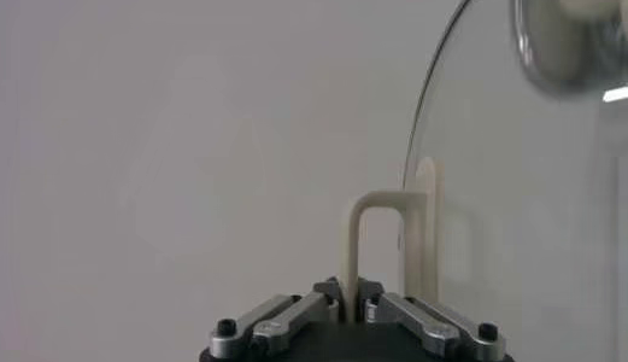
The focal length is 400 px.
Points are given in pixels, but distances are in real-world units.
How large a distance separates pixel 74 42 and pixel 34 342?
45.0cm

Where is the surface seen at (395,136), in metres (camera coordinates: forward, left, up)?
(0.544, -0.113, 0.060)

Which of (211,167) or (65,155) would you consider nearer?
(211,167)

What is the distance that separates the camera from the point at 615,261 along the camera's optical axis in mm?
500

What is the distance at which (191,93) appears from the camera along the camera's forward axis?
0.582 meters

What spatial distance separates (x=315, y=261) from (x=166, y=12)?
422mm

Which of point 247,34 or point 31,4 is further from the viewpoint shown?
point 31,4

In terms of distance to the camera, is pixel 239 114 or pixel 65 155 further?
pixel 65 155

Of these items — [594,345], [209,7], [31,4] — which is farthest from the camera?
[31,4]

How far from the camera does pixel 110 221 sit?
23.23 inches

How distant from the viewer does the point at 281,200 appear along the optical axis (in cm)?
54.5

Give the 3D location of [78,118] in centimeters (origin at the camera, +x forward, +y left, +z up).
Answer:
(61.3, 35.5, 9.4)

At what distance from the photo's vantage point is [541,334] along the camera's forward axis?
50.4 centimetres

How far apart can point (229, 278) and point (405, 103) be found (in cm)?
34.0

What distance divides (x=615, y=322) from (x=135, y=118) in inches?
28.35

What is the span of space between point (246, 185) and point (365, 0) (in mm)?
308

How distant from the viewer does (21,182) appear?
0.613 meters

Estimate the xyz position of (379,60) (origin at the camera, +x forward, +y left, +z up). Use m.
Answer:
(0.550, -0.091, 0.166)

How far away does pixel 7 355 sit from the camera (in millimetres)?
594

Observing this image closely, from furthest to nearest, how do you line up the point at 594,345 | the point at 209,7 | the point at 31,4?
the point at 31,4 > the point at 209,7 > the point at 594,345

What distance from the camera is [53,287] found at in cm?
59.3

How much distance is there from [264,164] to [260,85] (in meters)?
0.114

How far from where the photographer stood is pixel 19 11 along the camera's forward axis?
2.089ft
